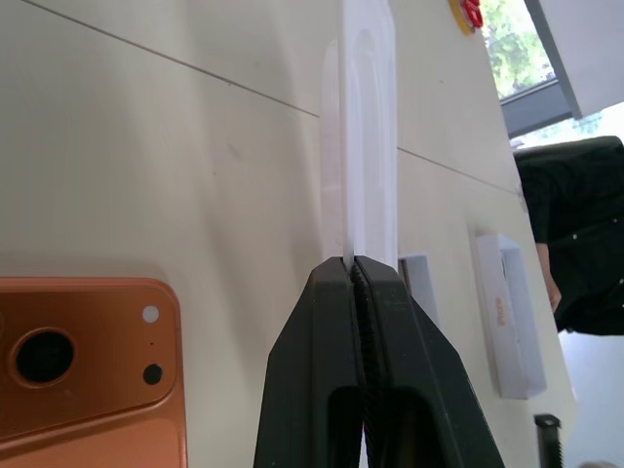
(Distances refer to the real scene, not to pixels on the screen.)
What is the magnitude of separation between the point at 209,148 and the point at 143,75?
0.127 ft

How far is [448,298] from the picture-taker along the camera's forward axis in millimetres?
331

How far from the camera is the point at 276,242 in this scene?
192 millimetres

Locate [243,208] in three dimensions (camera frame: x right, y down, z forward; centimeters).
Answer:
(-3.2, -1.3, 18.1)

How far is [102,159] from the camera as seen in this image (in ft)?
0.449

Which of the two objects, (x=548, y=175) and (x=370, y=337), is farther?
(x=548, y=175)

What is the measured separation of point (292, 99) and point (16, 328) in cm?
17.3

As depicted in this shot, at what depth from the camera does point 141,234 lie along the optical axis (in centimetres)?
14.2

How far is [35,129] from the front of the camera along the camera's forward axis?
12.3 centimetres

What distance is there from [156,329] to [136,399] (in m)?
0.024

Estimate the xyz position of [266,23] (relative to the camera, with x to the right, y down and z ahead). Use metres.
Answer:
(-0.026, -0.122, 0.219)

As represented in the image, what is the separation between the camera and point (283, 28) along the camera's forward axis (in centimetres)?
23.0

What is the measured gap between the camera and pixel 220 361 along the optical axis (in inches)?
6.14

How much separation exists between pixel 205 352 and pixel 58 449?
5.5cm

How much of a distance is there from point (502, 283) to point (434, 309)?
16.6 cm

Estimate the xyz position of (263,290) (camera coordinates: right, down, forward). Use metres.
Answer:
(-0.023, 0.026, 0.181)

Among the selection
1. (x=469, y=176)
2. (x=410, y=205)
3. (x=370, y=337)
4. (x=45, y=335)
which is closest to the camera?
(x=370, y=337)

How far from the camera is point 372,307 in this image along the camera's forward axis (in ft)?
0.234

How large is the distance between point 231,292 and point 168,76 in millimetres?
98

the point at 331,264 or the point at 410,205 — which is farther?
the point at 410,205

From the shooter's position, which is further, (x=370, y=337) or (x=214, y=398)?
(x=214, y=398)

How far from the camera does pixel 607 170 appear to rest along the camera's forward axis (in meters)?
0.910

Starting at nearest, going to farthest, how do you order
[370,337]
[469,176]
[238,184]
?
[370,337] < [238,184] < [469,176]
